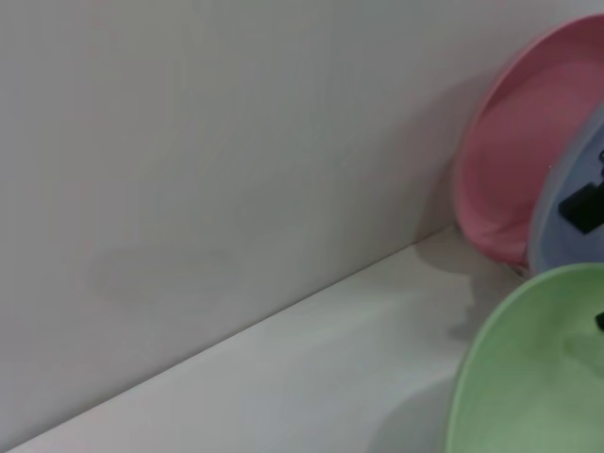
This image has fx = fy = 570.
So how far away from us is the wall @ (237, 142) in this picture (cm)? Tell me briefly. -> It's 35 centimetres away.
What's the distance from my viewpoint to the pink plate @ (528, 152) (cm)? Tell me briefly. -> Roughly 44 centimetres from the viewpoint.
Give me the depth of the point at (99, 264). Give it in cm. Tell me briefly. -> I'd estimate 36 centimetres.
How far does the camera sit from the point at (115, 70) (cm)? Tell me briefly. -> Close to 29 centimetres.
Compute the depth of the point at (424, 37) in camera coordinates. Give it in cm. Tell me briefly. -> Roughly 37 centimetres.
